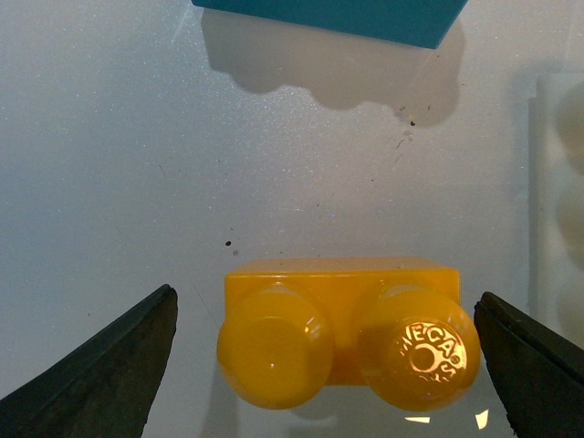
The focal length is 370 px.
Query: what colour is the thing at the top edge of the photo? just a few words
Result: teal blue
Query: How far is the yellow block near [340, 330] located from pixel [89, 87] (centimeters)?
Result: 13.4
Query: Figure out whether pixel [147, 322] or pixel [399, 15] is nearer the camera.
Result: pixel [147, 322]
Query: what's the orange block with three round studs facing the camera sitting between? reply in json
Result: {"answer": "the two dark gripper fingers", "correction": "the orange block shows two round studs, not three"}
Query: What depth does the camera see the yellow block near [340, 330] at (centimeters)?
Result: 9.0
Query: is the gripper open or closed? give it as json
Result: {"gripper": "open"}
